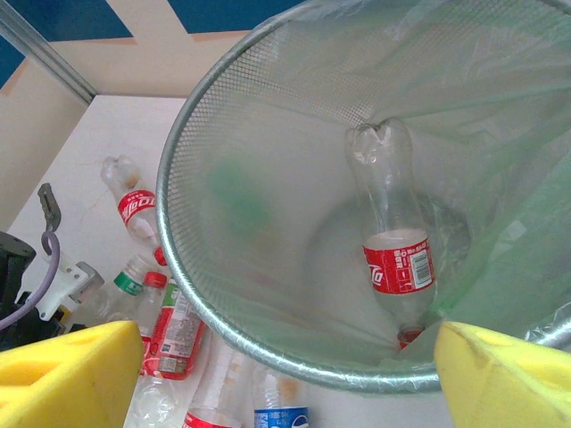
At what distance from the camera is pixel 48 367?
71 mm

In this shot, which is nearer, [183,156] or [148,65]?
[183,156]

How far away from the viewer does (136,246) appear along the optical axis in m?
0.57

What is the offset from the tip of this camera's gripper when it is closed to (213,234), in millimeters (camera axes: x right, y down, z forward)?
(-49, -19, 143)

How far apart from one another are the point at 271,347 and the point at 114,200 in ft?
1.90

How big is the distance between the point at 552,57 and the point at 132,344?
25.0 centimetres

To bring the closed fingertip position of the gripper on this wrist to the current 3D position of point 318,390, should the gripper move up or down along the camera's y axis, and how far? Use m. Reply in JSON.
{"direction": "down", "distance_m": 0.164}

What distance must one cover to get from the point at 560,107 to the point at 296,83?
0.17 m

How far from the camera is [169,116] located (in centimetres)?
69.5

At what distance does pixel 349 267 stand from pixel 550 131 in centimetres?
26.4

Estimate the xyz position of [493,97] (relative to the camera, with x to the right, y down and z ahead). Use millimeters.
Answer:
(145, -80, 239)

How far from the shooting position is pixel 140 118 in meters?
0.72

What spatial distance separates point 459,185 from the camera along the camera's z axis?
32.5 cm

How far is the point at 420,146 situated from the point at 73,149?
72.3 cm

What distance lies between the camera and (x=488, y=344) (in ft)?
0.25

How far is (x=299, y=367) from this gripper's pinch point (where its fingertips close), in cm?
6.1

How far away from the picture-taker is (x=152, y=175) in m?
0.63

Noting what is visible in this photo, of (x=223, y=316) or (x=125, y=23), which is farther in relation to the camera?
(x=125, y=23)

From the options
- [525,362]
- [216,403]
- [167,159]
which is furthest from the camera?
[216,403]

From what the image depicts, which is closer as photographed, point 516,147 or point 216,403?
point 516,147

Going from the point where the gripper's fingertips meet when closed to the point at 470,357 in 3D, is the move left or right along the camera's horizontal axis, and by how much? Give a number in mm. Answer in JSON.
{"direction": "right", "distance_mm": 40}

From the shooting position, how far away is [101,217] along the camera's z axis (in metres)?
0.63

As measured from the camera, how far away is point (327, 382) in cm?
14.1

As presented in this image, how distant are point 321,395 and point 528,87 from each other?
1.142 feet

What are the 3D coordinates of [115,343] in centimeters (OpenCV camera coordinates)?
(-4.0, 3.1, 8.2)

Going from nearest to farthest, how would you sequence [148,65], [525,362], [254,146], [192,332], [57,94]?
[525,362] < [254,146] < [192,332] < [148,65] < [57,94]

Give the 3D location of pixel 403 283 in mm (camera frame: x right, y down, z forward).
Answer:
(112, 65, 328)
